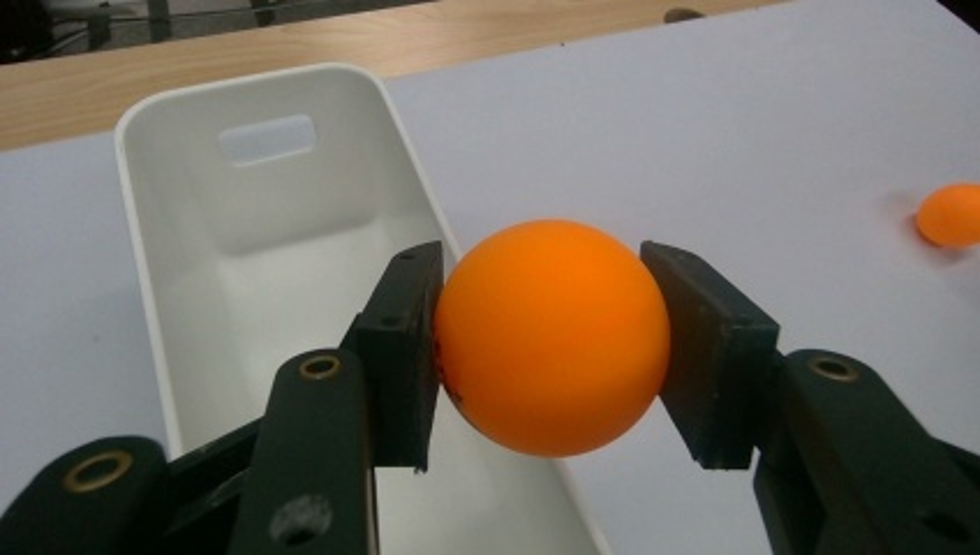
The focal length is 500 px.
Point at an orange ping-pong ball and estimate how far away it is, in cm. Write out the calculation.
Position in the image: (948, 218)
Endpoints: (947, 186), (947, 246)
Size in the image = 246 - 186 = 60 px
Physical size ~ 3.8 cm
Depth = focal length * physical size / size in the image = 500 * 3.8 / 60 = 31.7 cm
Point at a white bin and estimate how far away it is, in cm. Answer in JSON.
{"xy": [276, 190], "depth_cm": 24.3}
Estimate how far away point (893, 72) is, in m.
0.417
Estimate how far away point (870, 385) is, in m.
0.067
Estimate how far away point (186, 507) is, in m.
0.063
